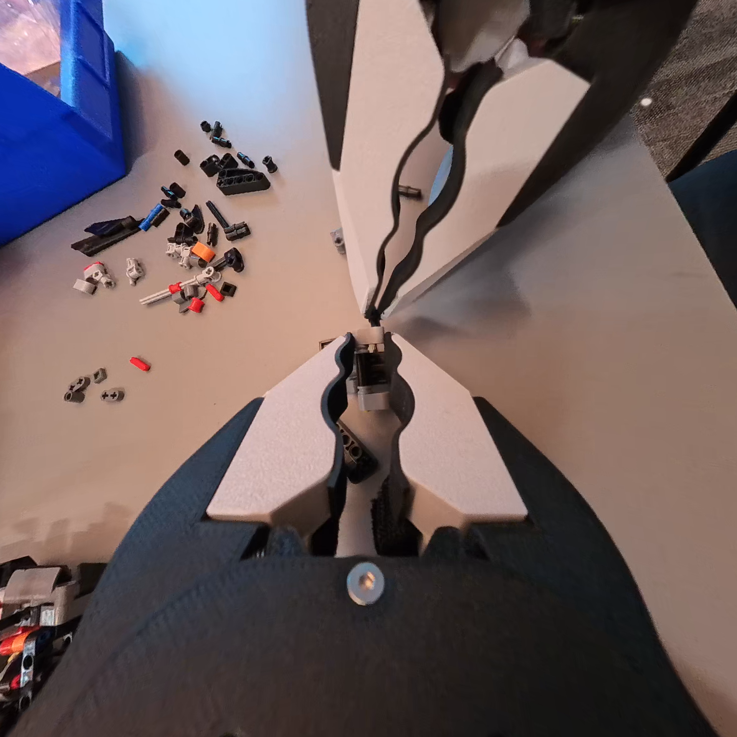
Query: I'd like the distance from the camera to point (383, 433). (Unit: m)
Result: It's about 0.159 metres away.
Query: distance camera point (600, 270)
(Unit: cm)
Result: 15.0 centimetres from the camera.
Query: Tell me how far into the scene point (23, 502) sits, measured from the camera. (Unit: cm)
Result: Approximately 20.9 centimetres.
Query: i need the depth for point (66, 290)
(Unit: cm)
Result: Maybe 24.9 centimetres.
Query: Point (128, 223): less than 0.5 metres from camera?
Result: Yes.
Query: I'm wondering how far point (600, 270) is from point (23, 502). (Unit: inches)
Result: Estimated: 14.8 inches.
